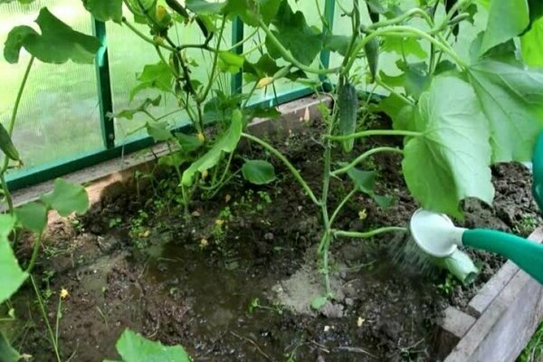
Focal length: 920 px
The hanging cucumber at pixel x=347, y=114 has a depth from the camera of 1.38 m.
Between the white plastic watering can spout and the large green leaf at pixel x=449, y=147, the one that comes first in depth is the large green leaf.
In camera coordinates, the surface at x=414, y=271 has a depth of 1.57 m.
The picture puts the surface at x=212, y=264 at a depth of 1.54 m.
